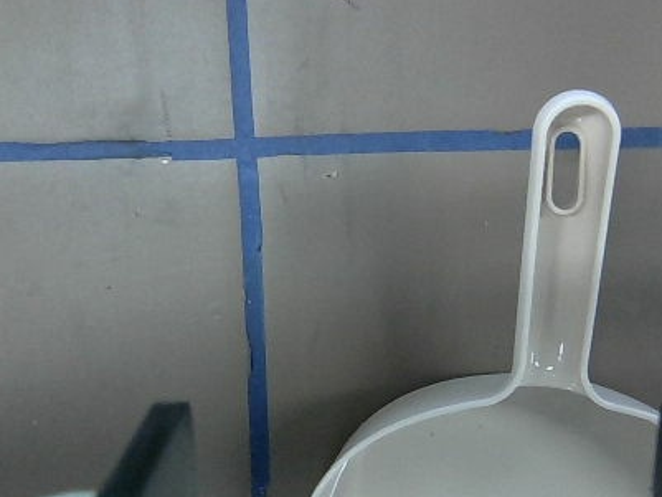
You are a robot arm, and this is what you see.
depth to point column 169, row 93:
376 millimetres
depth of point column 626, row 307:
364 millimetres
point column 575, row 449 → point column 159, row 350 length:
214 millimetres
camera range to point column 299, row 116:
371 millimetres
